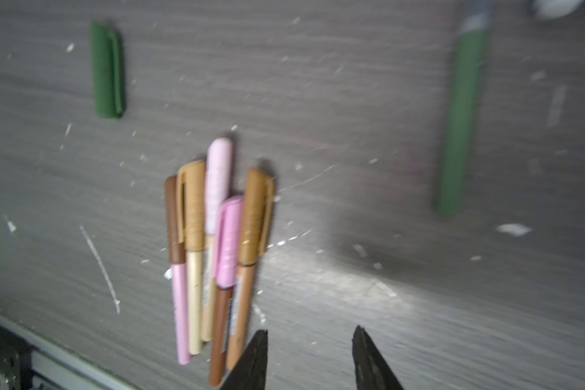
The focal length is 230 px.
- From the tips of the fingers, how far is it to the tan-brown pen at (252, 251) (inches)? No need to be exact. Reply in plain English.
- From the fingertips, the distance to the tan-brown pen at (252, 251) comes to 3 in.
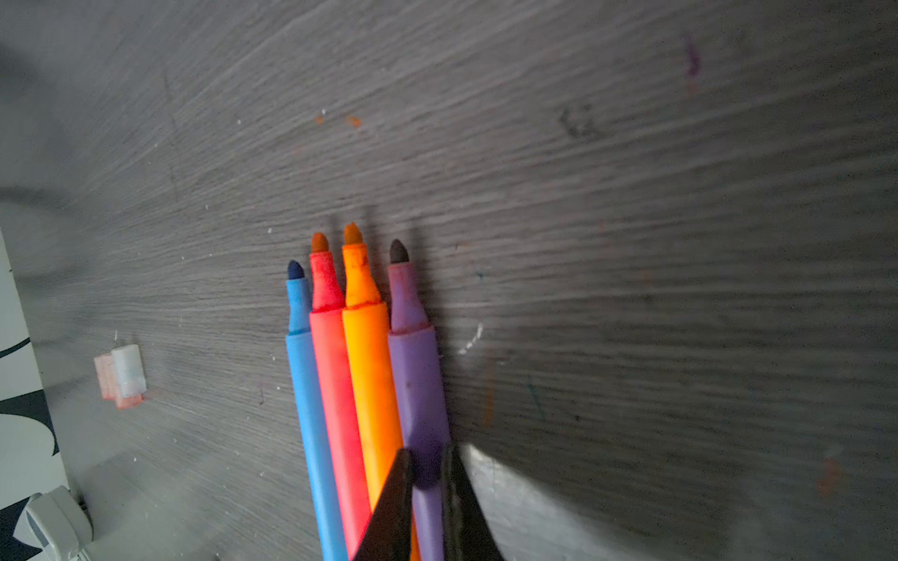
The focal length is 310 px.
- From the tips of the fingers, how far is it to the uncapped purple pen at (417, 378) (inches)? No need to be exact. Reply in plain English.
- From the fingertips, the distance to the uncapped purple pen at (417, 378) comes to 1 in.
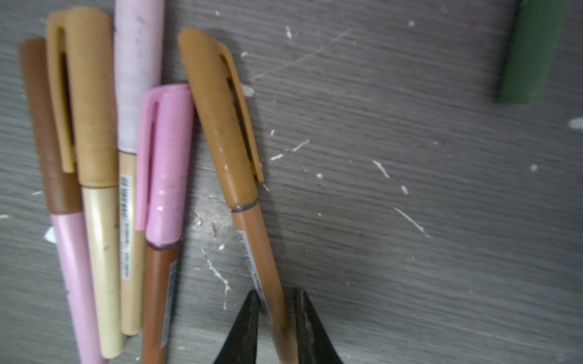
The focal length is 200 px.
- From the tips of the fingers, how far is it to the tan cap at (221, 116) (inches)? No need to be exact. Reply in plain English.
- From the fingertips, the distance to the tan cap at (221, 116) comes to 3 in.
